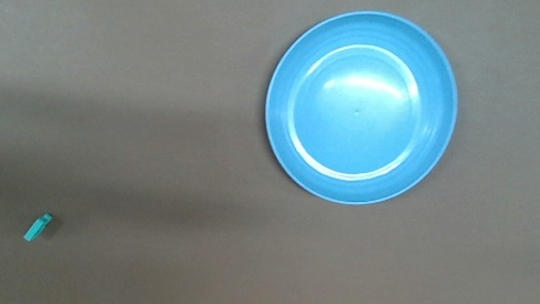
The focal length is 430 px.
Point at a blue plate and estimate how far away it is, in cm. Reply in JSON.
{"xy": [362, 95], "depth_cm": 46.0}
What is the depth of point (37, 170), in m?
0.508
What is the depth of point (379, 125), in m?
0.468
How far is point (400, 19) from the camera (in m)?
0.417
